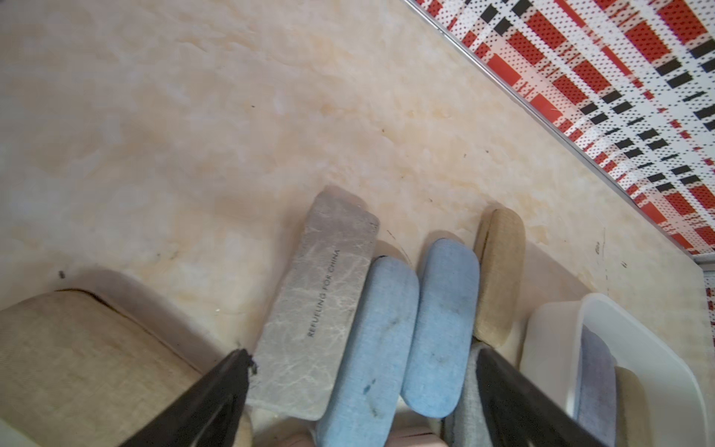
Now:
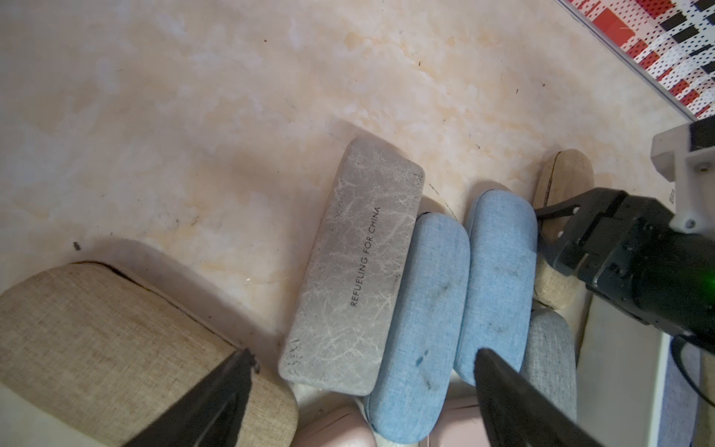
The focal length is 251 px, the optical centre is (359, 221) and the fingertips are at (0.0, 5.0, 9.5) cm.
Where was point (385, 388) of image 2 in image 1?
[334, 414]
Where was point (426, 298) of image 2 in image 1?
[376, 332]
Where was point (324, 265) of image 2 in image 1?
[286, 299]
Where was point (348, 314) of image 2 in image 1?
[304, 343]
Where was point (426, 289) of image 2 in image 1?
[377, 323]
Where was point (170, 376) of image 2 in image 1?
[137, 396]
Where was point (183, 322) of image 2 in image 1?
[154, 347]
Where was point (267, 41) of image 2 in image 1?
[254, 106]
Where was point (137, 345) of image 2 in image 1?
[110, 366]
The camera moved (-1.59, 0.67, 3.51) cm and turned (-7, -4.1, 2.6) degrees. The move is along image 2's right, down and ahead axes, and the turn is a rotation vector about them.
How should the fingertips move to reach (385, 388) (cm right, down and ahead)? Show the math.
Match in image 1: (334, 414)
Lens distortion: small
Corrected for the turn = (334, 414) rotated by (7, 4.1, -2.6) degrees = (361, 369)
Disparity in x = 361 − 385 = -24 px
Pixels from centre = 361 − 359 = 2 px
Depth = (focal length × move right − pixels from centre × move ahead) ÷ disparity = (251 × (-1.59) − 2 × 3.51) ÷ (-24) = (-399.09 − 7.02) ÷ (-24) = -406.11 ÷ (-24) = 16.9 cm
Right of the camera ≈ 1.8 cm
Down from the camera ≈ 10.6 cm
From the fingertips = (right, down, depth) − fingertips = (1.8, 10.6, 16.9) − (0.0, 5.0, 9.5) = (1.8, 5.6, 7.4) cm
Is that point where the fingertips would close? no
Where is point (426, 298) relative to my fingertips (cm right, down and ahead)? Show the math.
Match in image 1: (376, 332)
Lens distortion: small
Corrected for the turn = (376, 332) rotated by (7, 4.1, -2.6) degrees = (397, 297)
Disparity in x = 397 − 426 = -29 px
Pixels from centre = 397 − 359 = 38 px
Depth = (focal length × move right − pixels from centre × move ahead) ÷ disparity = (251 × (-1.59) − 38 × 3.51) ÷ (-29) = (-399.09 − 133.38) ÷ (-29) = -532.47 ÷ (-29) = 18.4 cm
Right of the camera ≈ 4.9 cm
Down from the camera ≈ 5.3 cm
From the fingertips = (right, down, depth) − fingertips = (4.9, 5.3, 18.4) − (0.0, 5.0, 9.5) = (4.9, 0.3, 8.9) cm
Is that point where the fingertips would close? no
